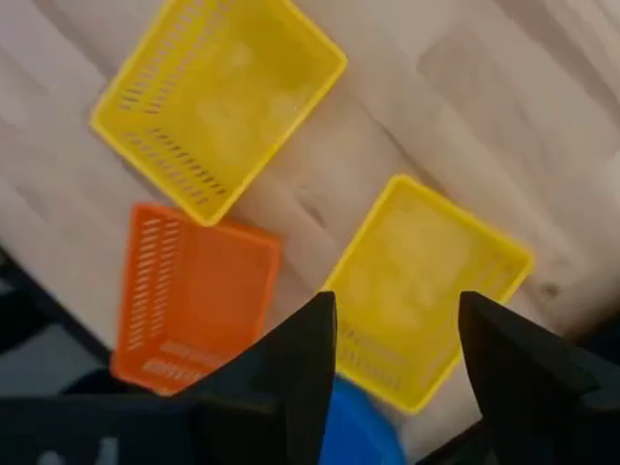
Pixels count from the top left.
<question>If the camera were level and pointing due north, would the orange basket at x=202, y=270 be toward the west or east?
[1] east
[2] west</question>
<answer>2</answer>
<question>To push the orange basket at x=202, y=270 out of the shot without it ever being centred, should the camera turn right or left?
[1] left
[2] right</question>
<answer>2</answer>
